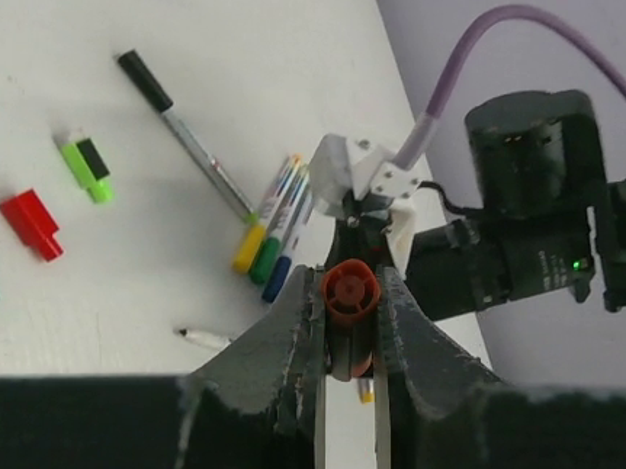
Camera-to-point (x=150, y=19) range, in inches? Answer in a sentence. -> Point (x=150, y=19) sits about 15.4 in away.
is point (x=180, y=132) more distant from the lens than point (x=448, y=18)
Write 1 for yes and 0 for no. -> 0
Camera-wise, point (x=597, y=320) or point (x=328, y=276), which is closer? Answer in a sentence. -> Point (x=328, y=276) is nearer the lens.
what depth is point (x=156, y=47) at
Report lengths in inches. Tell me briefly. -> 15.3 in.
Point (x=604, y=437) — depth, in inches? Tell me briefly. -> About 1.2 in.
Roughly how far is point (x=156, y=47) from point (x=328, y=276) in the actual scene, in inches? Tell me briefly. -> 12.4 in
What is the distance between point (x=180, y=132) and point (x=150, y=19), measured point to point, in inches? Tell me briefly. -> About 3.4 in.
